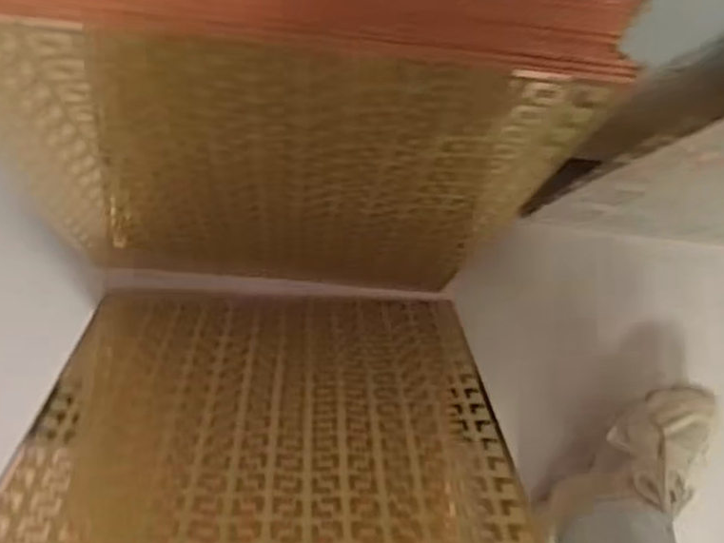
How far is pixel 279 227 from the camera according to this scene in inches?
25.80

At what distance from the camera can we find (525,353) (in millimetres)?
950

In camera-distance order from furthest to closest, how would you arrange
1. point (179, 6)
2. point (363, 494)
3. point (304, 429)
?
1. point (304, 429)
2. point (363, 494)
3. point (179, 6)

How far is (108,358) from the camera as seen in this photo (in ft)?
2.277

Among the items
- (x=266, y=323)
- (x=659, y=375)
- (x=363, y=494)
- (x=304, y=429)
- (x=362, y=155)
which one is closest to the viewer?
(x=362, y=155)

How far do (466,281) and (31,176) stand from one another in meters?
0.541

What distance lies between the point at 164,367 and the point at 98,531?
0.694 feet

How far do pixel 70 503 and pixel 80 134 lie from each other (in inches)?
10.27

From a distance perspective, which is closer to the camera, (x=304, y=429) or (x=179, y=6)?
(x=179, y=6)

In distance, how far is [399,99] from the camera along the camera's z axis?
1.366 ft

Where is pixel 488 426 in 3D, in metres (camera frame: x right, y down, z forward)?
(0.112, 0.138, 0.638)

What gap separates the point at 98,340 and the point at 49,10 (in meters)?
0.435

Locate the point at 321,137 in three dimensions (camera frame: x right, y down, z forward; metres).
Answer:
(-0.026, -0.085, 0.469)

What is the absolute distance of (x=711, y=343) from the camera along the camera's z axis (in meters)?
0.956

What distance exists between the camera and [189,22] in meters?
0.370

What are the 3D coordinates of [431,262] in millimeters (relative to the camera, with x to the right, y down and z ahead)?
(69, -8, 722)

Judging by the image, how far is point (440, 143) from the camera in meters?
0.464

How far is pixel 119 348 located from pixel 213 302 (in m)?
0.125

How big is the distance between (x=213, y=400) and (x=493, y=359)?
1.452 ft

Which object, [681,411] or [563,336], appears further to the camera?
[563,336]

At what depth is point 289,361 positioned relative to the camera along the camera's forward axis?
697mm

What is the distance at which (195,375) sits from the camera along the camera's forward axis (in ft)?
2.211

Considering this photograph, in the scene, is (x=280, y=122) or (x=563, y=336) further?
(x=563, y=336)
